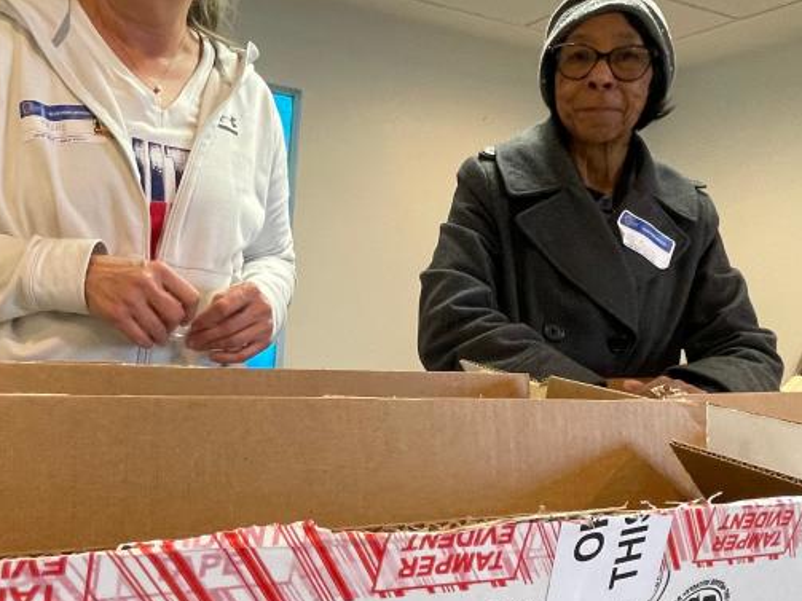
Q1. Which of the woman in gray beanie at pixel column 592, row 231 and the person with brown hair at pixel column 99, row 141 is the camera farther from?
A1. the woman in gray beanie

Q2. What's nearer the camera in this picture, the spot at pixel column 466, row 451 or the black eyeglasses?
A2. the spot at pixel column 466, row 451

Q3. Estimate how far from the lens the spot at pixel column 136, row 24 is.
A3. 1.2 m

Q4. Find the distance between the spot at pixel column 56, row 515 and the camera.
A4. 0.5 m

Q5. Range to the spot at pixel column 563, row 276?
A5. 1.4 m

